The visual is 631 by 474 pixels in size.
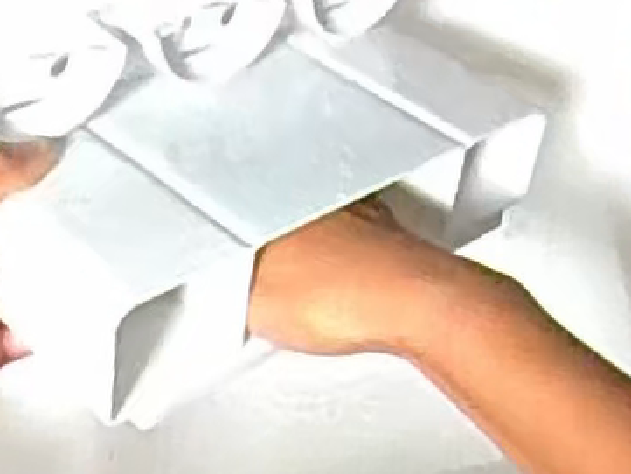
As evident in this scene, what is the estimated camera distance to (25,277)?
627mm

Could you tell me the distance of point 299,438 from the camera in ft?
2.138

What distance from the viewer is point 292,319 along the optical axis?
400 mm

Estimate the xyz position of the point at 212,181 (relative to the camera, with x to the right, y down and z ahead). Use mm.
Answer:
(-43, -24, 507)

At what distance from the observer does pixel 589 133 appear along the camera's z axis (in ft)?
2.175

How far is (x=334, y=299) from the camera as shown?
394 mm

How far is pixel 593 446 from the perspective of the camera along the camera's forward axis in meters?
0.351

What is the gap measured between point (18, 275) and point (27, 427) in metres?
0.080

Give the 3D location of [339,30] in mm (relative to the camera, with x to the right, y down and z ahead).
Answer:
(11, -90, 514)

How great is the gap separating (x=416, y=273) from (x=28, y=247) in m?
0.294

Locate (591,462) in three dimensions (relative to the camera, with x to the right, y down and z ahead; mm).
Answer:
(81, 66, 351)

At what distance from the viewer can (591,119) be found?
2.170 ft

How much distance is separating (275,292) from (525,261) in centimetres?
31.9

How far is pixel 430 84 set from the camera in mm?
538

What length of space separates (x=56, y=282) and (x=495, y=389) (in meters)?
0.324

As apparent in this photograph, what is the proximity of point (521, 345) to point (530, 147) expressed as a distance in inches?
6.27

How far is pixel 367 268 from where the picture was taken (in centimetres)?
39.4
